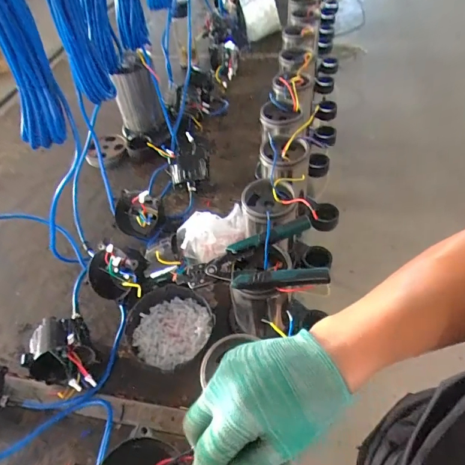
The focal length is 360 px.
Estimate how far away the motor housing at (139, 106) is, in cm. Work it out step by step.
Opposite edges: (129, 51), (154, 141)
Physical size across the view ≈ 23.7 cm
Apparent size = √((154 − 129)² + (141 − 51)²) = 93 px
Distance = focal length × physical size / apparent size = 360 × 23.7 / 93 = 91.7 cm
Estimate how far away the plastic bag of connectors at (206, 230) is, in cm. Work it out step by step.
Opposite edges: (176, 242), (246, 228)
Physical size across the view ≈ 13.7 cm
Apparent size = √((246 − 176)² + (242 − 228)²) = 71 px
Distance = focal length × physical size / apparent size = 360 × 13.7 / 71 = 69.5 cm
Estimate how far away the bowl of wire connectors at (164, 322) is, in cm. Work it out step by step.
Opposite edges: (126, 326), (213, 326)
Physical size across the view ≈ 15.2 cm
Apparent size = 213 − 126 = 87 px
Distance = focal length × physical size / apparent size = 360 × 15.2 / 87 = 62.9 cm
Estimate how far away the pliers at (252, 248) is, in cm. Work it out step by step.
Opposite edges: (207, 276), (306, 216)
Physical size across the view ≈ 15.9 cm
Apparent size = √((306 − 207)² + (276 − 216)²) = 116 px
Distance = focal length × physical size / apparent size = 360 × 15.9 / 116 = 49.3 cm
